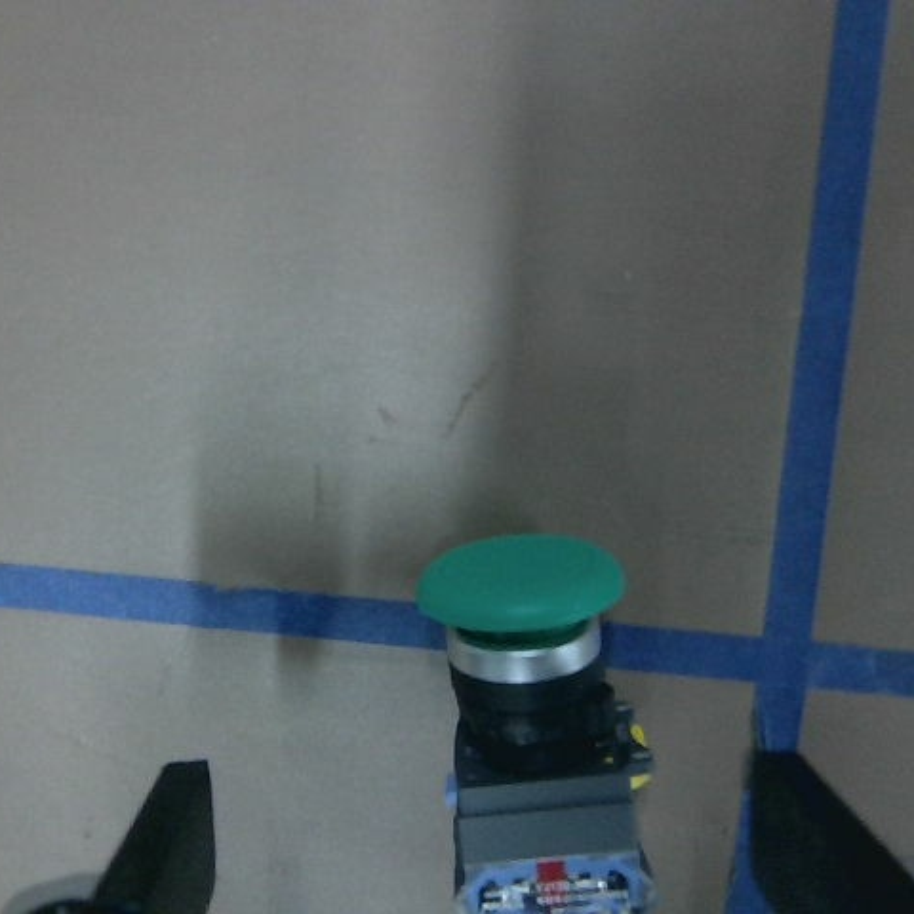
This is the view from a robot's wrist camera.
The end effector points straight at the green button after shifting 1 cm right and 3 cm up.
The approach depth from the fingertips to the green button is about 1 cm.
